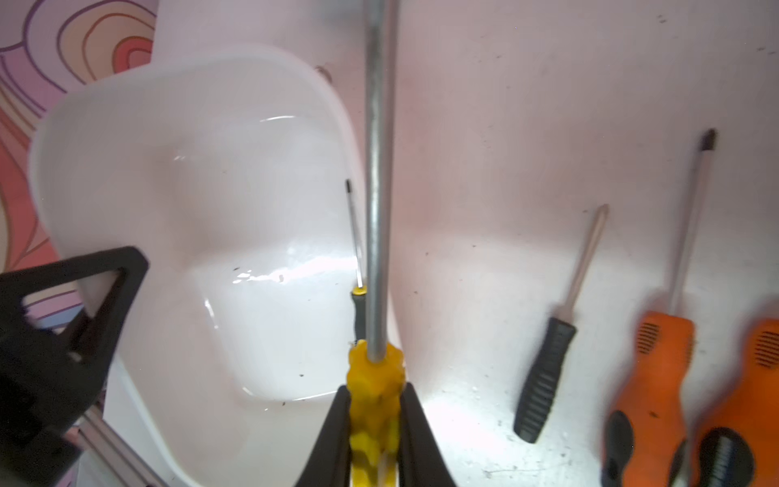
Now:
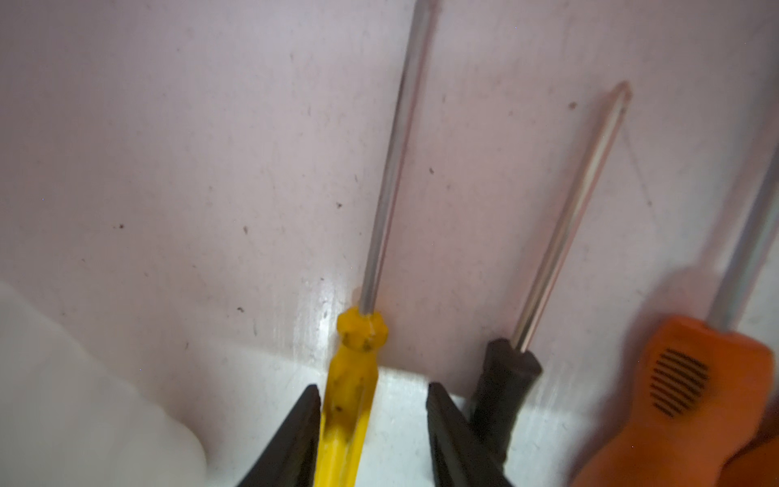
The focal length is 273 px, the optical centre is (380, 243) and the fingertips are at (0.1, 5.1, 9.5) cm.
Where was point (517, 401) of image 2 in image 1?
[563, 346]
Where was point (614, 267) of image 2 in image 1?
[616, 285]
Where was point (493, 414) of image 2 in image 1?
[549, 348]
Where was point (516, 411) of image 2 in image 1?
[564, 354]
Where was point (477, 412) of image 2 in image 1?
[541, 352]
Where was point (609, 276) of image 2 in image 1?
[614, 289]
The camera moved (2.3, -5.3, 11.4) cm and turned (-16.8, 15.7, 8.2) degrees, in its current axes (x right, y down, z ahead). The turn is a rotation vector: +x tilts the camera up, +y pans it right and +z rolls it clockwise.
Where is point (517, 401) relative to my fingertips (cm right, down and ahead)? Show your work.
Match in image 1: (563, 346)
Lens distortion: small
With the camera's turn undone = (563, 346) rotated by (16.8, -15.7, -8.2) degrees = (469, 237)
Disparity in y = 237 − 401 = -164 px
Pixels from centre = 237 − 243 = -6 px
Depth = (focal length × move down − pixels from centre × move ahead) / disparity = (273 × (-5.3) − (-6) × 11.4) / (-164) = (-1446.9 − (-68.4)) / (-164) = -1378.5 / (-164) = 8.4 cm
Right of the camera ≈ 4.2 cm
Down from the camera ≈ 4.6 cm
Offset = (right, down, depth) − fingertips = (4.2, 4.6, 8.4) − (0.1, 5.1, 9.5) = (4.1, -0.5, -1.1) cm
Would the fingertips close on that exact spot? maybe
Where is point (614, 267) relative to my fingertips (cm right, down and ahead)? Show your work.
Match in image 1: (616, 285)
Lens distortion: small
With the camera's turn undone = (616, 285) rotated by (16.8, -15.7, -8.2) degrees = (508, 180)
Disparity in x = 508 − 614 = -106 px
Pixels from centre = 508 − 380 = 128 px
Depth = (focal length × move right − pixels from centre × move ahead) / disparity = (273 × 2.3 − 128 × 11.4) / (-106) = (627.9 − 1459.2) / (-106) = -831.3 / (-106) = 7.8 cm
Right of the camera = (x − centre x) × depth / focal length = (614 − 380) × 7.8 / 273 = 6.7 cm
Down from the camera = (y − centre y) × depth / focal length = (267 − 243) × 7.8 / 273 = 0.7 cm
Offset = (right, down, depth) − fingertips = (6.7, 0.7, 7.8) − (0.1, 5.1, 9.5) = (6.6, -4.4, -1.7) cm
Would the fingertips close on that exact spot? no
